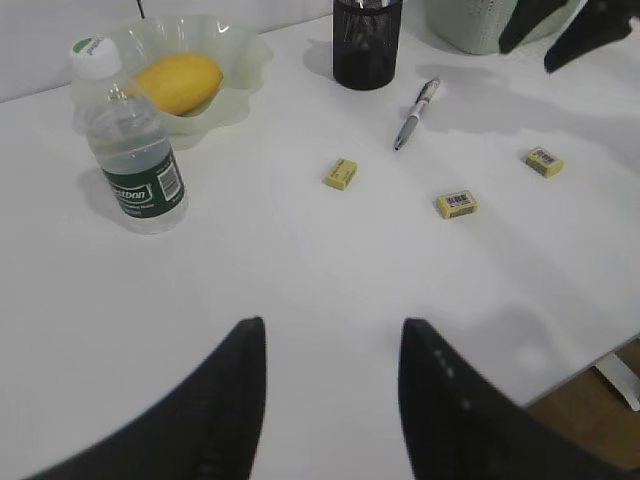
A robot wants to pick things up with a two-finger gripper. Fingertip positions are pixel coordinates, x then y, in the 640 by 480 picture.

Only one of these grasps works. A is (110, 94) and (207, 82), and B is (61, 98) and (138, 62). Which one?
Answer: B

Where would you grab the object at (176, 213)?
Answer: [[43, 98], [158, 65]]

